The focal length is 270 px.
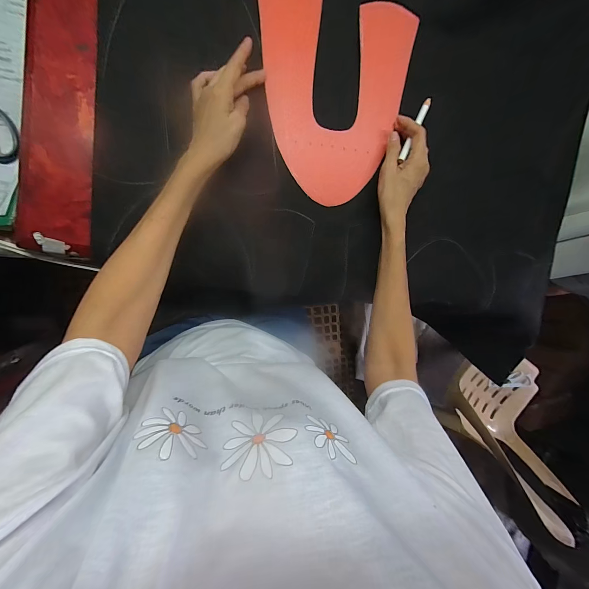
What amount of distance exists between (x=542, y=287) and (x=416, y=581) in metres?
0.561

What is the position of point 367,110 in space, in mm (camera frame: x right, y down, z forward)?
(107, -269, 396)

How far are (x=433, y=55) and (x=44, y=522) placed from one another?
756 mm

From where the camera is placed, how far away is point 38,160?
0.335m

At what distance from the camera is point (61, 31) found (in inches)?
12.68

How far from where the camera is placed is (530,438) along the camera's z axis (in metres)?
1.828

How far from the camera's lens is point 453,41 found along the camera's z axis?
47.0cm

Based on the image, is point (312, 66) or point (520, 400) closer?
point (312, 66)

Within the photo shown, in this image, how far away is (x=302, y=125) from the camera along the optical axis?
0.383 meters

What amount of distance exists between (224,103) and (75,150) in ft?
0.647

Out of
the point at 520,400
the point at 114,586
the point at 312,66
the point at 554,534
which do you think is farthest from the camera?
the point at 520,400

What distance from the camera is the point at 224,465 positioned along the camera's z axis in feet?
0.688

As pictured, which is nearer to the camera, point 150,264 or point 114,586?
point 114,586

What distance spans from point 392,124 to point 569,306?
4.976ft

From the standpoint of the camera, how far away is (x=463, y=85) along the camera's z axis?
0.471 metres

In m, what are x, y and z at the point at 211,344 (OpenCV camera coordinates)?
(-0.130, 0.079, 0.425)

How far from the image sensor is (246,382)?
33.6cm

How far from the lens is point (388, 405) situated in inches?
12.17

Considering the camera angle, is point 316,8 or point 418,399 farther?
point 316,8

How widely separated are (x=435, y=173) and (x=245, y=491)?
0.570m

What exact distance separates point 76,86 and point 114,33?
81 mm

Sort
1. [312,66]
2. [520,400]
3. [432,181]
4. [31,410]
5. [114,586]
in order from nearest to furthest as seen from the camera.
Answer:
1. [114,586]
2. [31,410]
3. [312,66]
4. [432,181]
5. [520,400]

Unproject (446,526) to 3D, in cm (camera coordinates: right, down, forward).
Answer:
(11.0, 16.7, 19.5)
